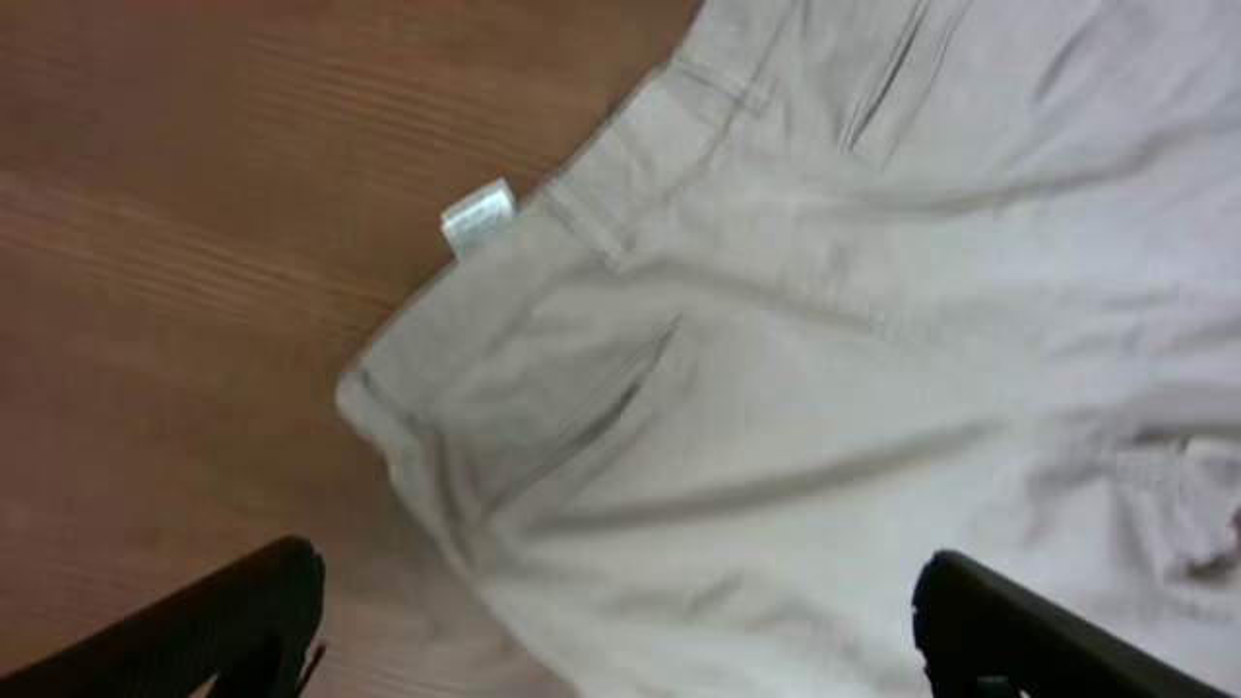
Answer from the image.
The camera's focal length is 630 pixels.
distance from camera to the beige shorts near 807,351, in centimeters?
32.4
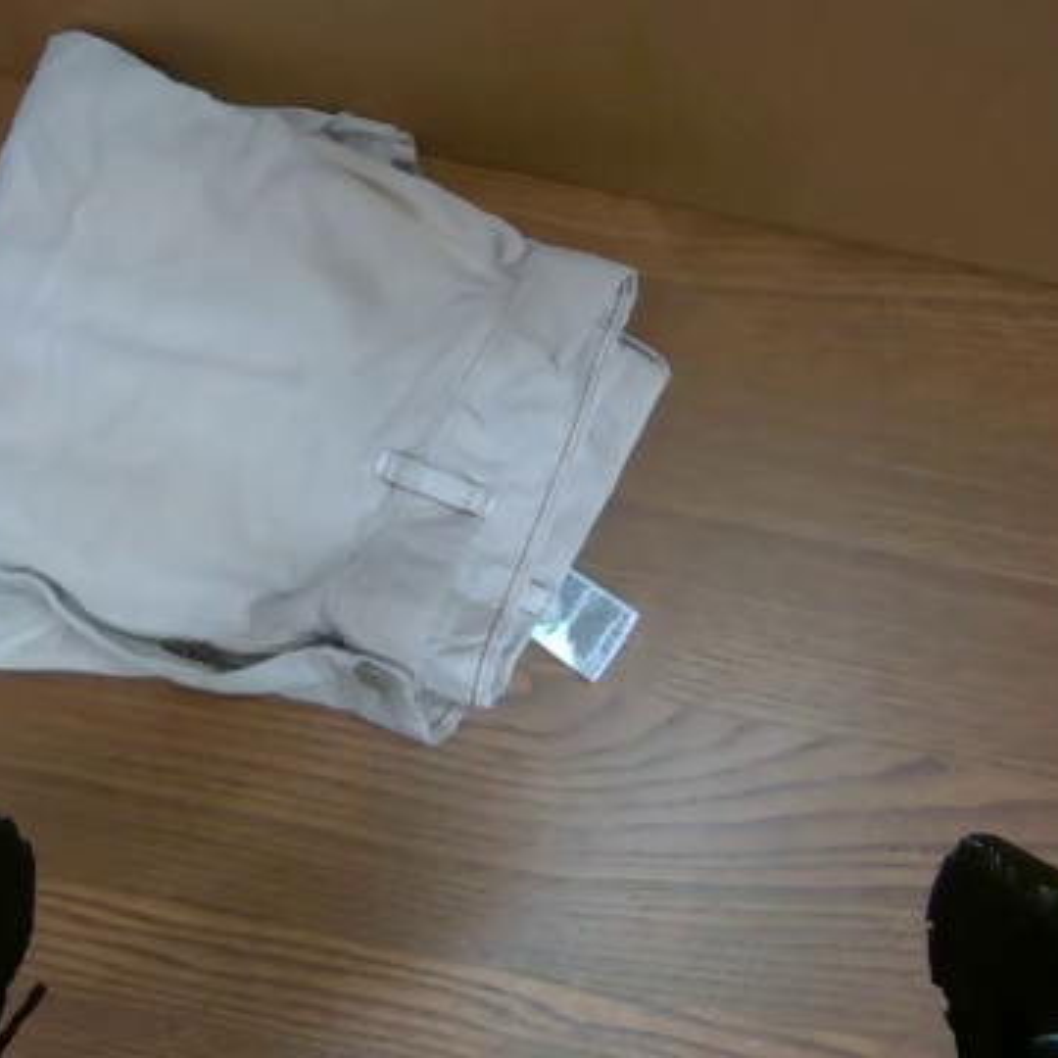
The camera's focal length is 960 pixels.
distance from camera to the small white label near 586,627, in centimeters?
42.8
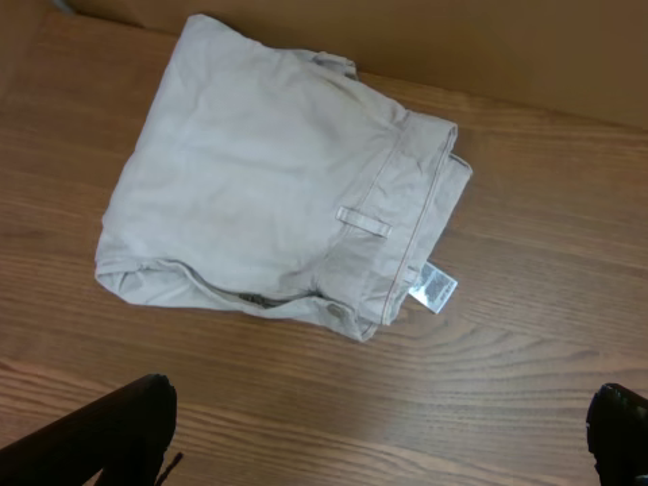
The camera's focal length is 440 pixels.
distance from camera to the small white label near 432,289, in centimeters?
42.8
